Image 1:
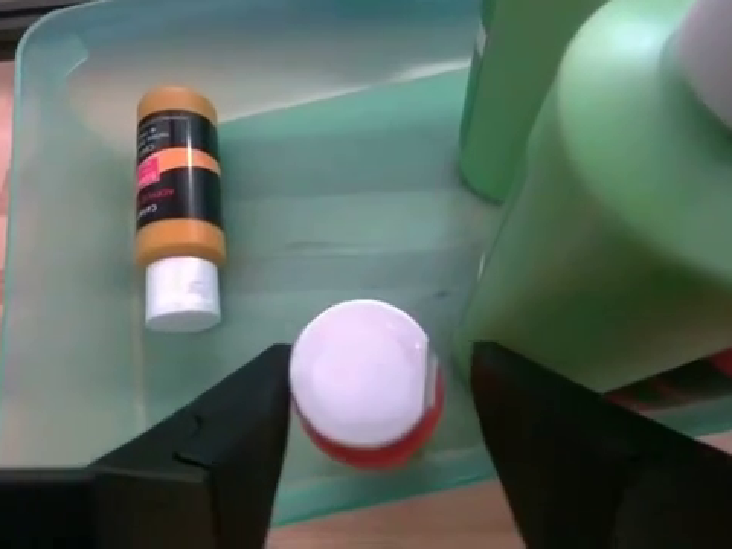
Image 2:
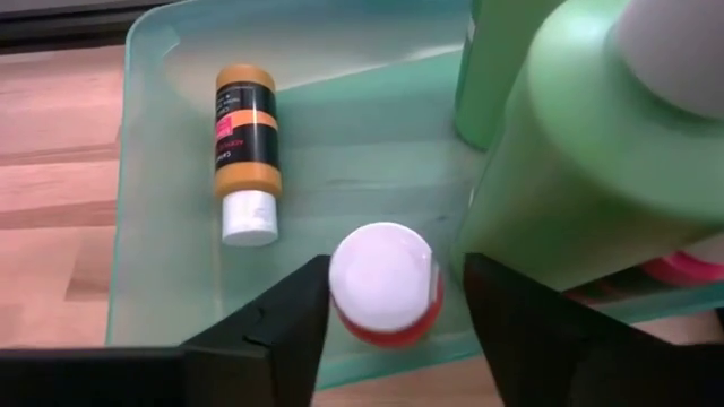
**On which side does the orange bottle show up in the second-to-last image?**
Left

